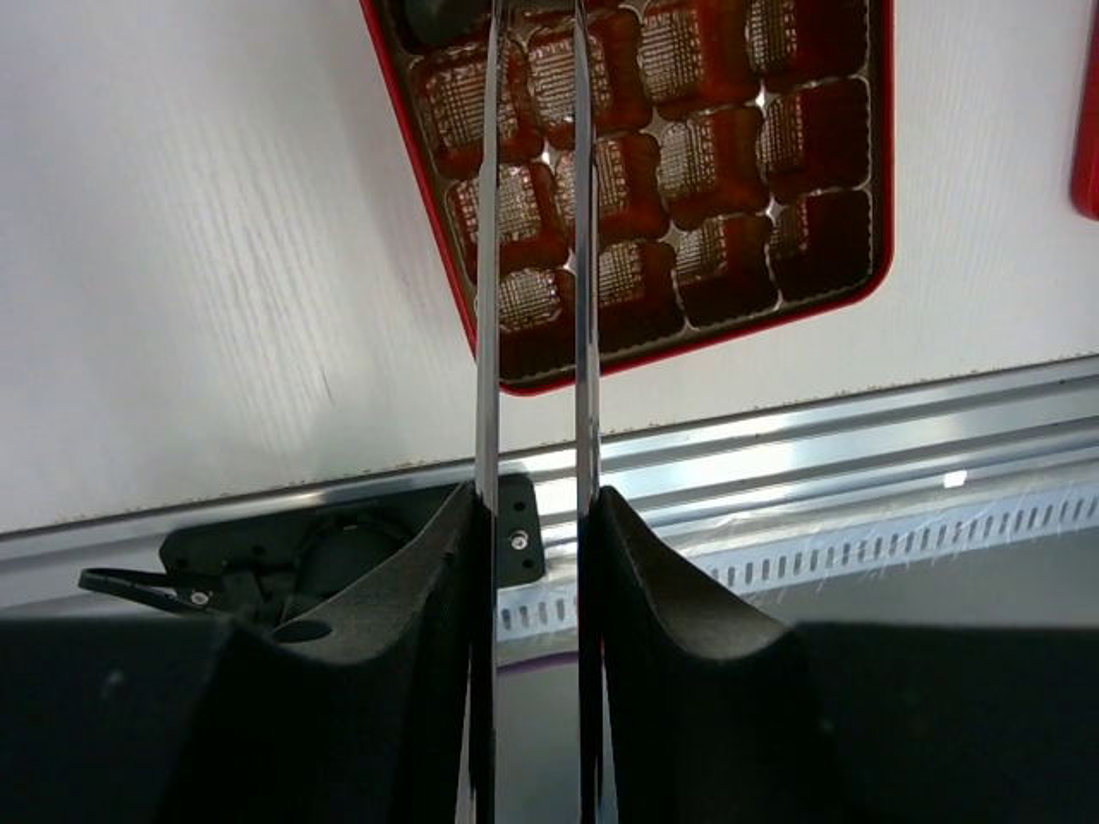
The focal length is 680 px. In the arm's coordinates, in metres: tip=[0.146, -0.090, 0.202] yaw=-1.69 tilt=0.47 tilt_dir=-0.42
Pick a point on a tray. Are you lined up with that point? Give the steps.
Tray: pixel (746, 110)
Where the gripper would land: (478, 287)
Gap right in the image ≈ 0.104 m
Gap up in the image ≈ 0.079 m
Image right, in the arm's axes = (cos(yaw), sin(yaw)) = (cos(-1.69), sin(-1.69)) = (-0.119, -0.993)
Image up, in the arm's axes = (-sin(yaw), cos(yaw)) = (0.993, -0.119)
Move = gap right · image right + gap up · image up = 0.104 · (-0.119, -0.993) + 0.079 · (0.993, -0.119) = (0.066, -0.113) m
New position = tip + move = (0.146, -0.090) + (0.066, -0.113) = (0.212, -0.203) m
Length of the move = √(0.066² + (-0.113)²) = 0.131 m
Lined up (within 0.02 m)? 0.131 ≥ 0.02, so no
